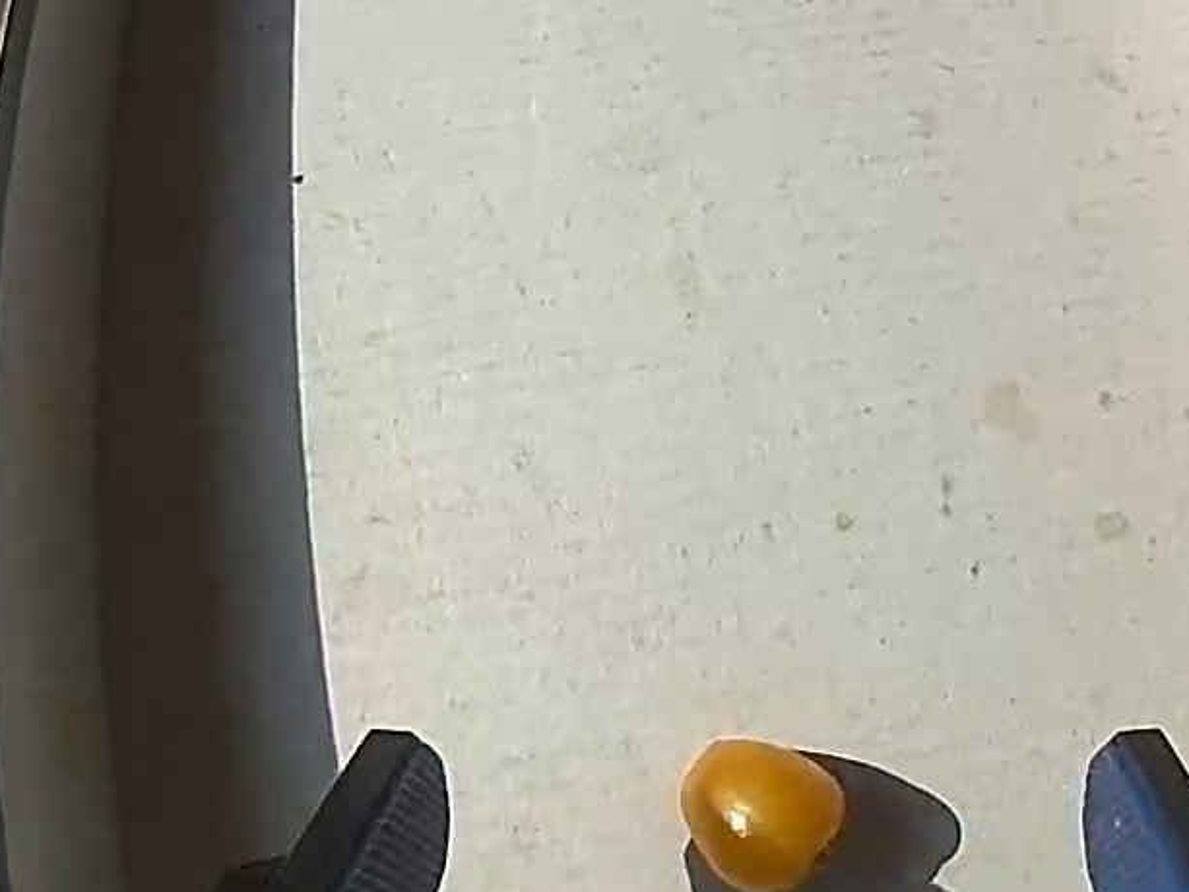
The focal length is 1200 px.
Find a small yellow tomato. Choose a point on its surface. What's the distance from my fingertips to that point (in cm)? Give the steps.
Where the fingertips would meet: pixel (762, 750), depth ≈ 13.1 cm
Small yellow tomato: pixel (757, 809), depth ≈ 13.6 cm
Ahead = object depth - fingertip depth = 13.6 - 13.1 = 0.5 cm
Right of the fingertips ≈ -0.1 cm
Down from the fingertips ≈ 0.9 cm
Distance = √(ahead² + right² + down²) = √(0.5² + (-0.1)² + 0.9²) = 1.0 cm
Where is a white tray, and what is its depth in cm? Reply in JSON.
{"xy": [553, 301], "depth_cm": 16.9}
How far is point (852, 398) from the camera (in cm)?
16.6
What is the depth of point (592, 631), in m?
0.156
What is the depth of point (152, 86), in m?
0.178
